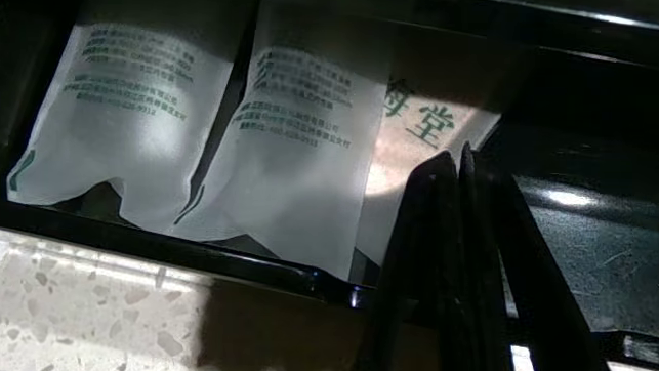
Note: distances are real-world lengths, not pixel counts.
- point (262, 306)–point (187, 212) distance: 29 millimeters
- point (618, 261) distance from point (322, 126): 68 millimeters
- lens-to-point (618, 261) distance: 133 millimeters
